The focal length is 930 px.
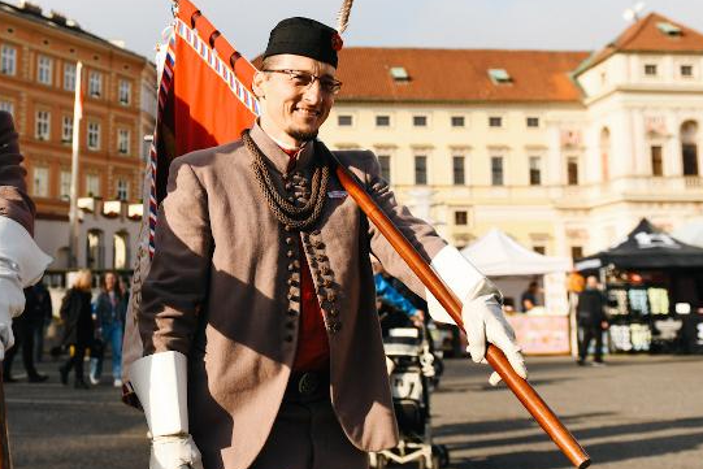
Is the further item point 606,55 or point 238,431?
point 606,55

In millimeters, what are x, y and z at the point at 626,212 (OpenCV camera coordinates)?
(16908, -1460, 59776)

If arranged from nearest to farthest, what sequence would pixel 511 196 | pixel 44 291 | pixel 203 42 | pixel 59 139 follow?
1. pixel 203 42
2. pixel 44 291
3. pixel 59 139
4. pixel 511 196

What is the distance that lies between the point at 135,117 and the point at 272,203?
5838 cm

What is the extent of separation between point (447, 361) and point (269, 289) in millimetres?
21018

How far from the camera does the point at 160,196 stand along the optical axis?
15.0 ft

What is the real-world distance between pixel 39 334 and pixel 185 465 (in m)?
16.9

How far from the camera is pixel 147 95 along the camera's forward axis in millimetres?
60528

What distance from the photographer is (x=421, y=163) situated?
66.6 meters

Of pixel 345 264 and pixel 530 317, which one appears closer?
pixel 345 264

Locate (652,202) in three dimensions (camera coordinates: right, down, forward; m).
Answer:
(18.56, -2.11, 60.05)

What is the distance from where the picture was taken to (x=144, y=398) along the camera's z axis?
2415 millimetres

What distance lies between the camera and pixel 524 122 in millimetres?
67088

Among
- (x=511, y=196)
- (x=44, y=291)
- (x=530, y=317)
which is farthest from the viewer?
(x=511, y=196)

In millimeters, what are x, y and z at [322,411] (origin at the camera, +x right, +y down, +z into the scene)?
(-83, 484, 2620)

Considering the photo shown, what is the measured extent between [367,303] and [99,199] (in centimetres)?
5351

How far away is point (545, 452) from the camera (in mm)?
8750

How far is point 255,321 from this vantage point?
2544 mm

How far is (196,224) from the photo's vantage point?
2581 millimetres

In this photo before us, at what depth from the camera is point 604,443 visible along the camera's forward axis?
9193mm

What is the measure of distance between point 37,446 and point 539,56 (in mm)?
67607

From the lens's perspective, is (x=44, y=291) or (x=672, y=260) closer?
(x=44, y=291)

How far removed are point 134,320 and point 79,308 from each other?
38.4 feet
